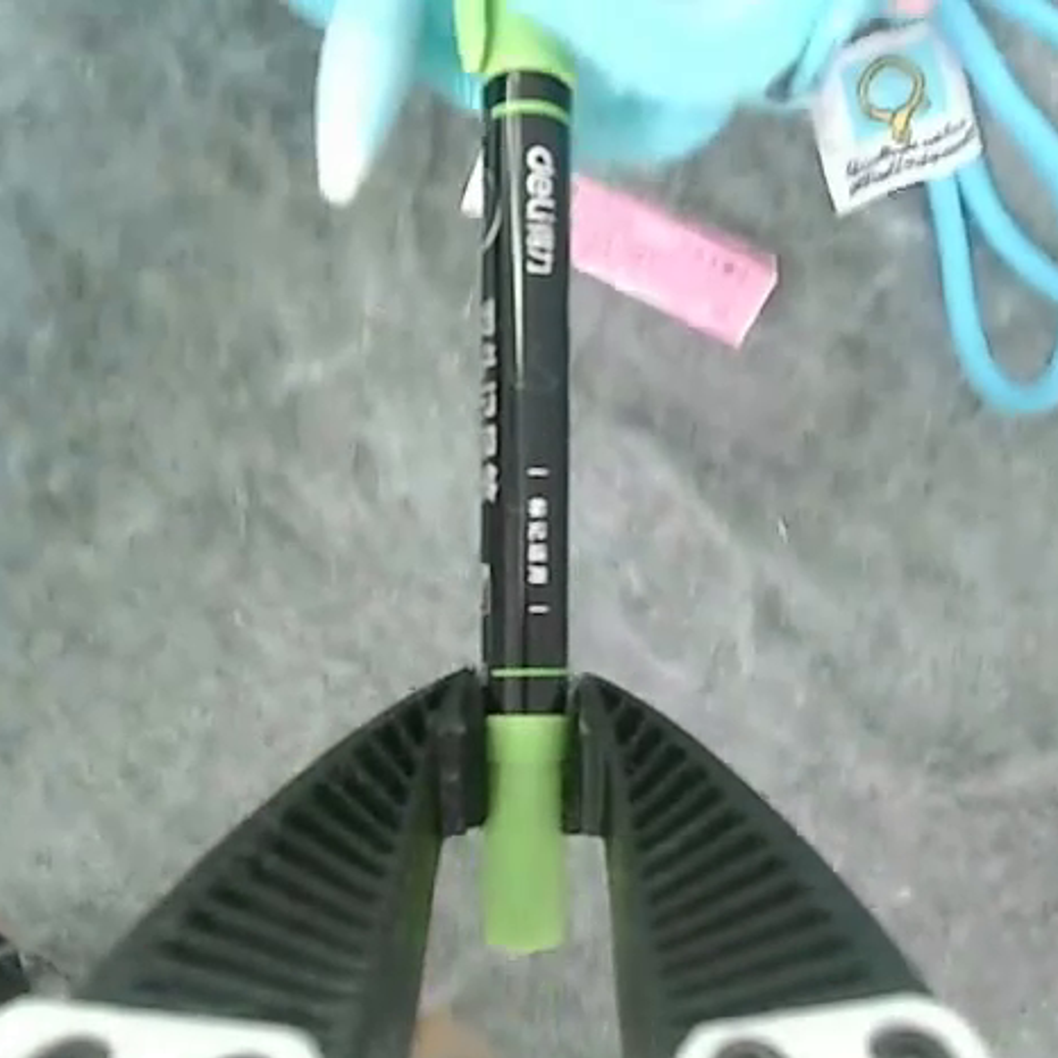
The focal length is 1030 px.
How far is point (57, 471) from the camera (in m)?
0.220
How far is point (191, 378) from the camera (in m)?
0.214
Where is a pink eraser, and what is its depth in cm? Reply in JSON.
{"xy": [670, 264], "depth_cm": 20.7}
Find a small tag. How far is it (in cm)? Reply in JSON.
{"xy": [900, 119], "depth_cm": 19.5}
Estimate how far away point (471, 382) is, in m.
0.215
